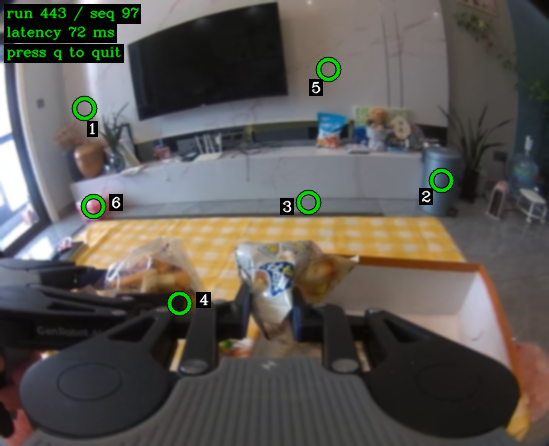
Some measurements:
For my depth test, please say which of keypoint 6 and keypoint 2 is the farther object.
keypoint 6

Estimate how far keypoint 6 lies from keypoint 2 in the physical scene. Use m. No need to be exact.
2.6 m

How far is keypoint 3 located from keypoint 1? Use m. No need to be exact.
2.4 m

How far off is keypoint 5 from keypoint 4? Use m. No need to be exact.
1.8 m

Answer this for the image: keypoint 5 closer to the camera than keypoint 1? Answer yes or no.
yes

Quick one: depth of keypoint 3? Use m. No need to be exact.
1.7 m

